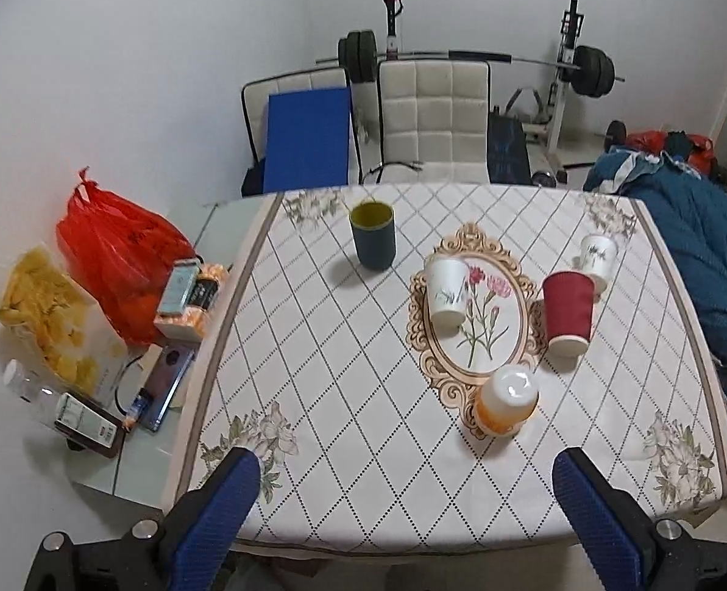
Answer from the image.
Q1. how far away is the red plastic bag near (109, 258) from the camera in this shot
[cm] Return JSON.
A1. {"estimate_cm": 55.6}

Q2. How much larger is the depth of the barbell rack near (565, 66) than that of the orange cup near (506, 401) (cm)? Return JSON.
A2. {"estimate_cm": 120.6}

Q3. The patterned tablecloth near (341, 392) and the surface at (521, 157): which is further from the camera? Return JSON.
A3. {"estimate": "surface at (521, 157)"}

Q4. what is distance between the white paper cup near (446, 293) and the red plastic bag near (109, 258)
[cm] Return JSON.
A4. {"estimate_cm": 57.9}

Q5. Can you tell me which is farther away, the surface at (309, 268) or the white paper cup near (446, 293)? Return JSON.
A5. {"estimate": "surface at (309, 268)"}

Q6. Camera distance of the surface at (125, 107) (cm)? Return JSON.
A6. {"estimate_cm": 66.5}

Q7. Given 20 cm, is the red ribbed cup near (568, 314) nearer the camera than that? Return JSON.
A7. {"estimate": false}

